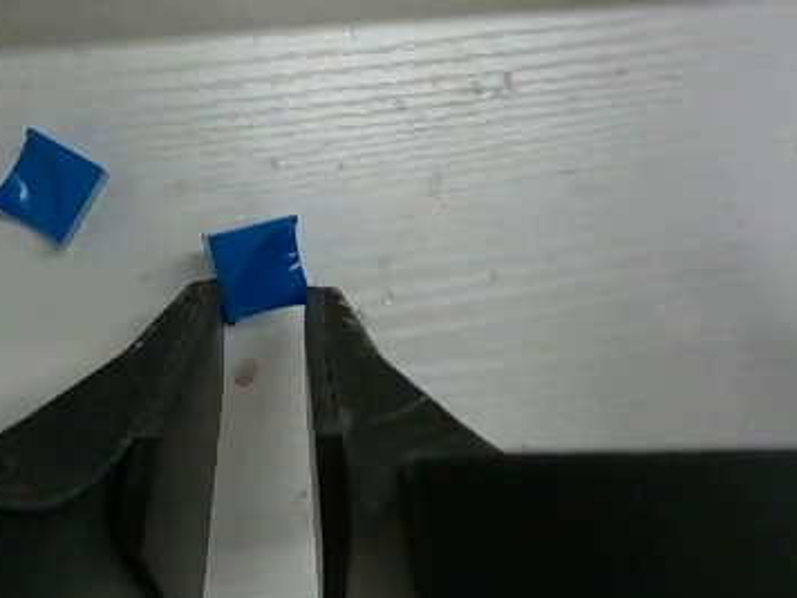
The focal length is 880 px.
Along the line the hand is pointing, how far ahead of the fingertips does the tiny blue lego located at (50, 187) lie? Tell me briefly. 24 millimeters along the approach axis.
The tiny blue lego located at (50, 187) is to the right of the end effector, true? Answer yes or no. No.
